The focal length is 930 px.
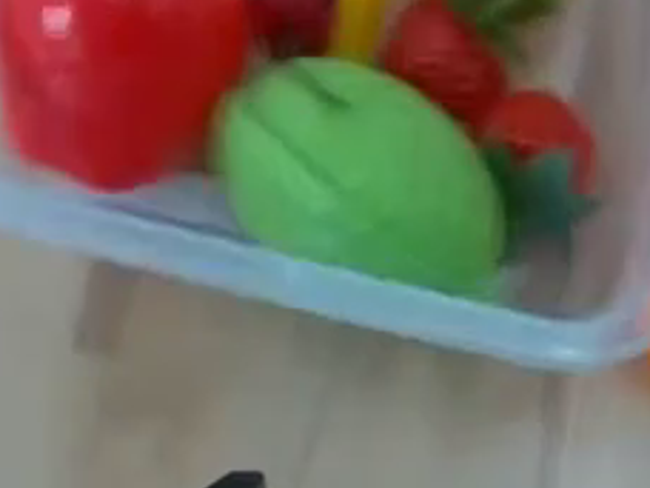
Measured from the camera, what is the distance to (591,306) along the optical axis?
22.9 cm

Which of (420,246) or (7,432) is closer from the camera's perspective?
(420,246)

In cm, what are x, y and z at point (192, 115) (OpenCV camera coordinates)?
(-2.9, -2.8, 21.2)

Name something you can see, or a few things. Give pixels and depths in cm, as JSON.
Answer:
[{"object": "box", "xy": [306, 281], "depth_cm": 16.4}]

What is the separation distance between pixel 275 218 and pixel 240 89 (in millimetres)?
35

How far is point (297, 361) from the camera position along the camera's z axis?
229 mm

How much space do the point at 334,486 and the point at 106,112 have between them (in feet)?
0.33

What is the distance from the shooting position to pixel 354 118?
0.642 ft

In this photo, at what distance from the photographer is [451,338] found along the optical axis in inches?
6.33

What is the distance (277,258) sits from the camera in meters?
0.16

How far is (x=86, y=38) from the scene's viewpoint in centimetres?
19.8

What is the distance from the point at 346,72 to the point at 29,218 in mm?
75

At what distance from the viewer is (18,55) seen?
202mm

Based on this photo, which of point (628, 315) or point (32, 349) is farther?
point (32, 349)

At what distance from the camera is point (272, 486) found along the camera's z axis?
0.22 metres

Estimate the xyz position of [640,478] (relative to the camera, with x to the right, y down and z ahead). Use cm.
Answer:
(7.7, 5.7, 21.5)

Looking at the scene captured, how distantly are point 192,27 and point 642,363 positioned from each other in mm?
133

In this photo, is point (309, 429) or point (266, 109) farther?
point (309, 429)
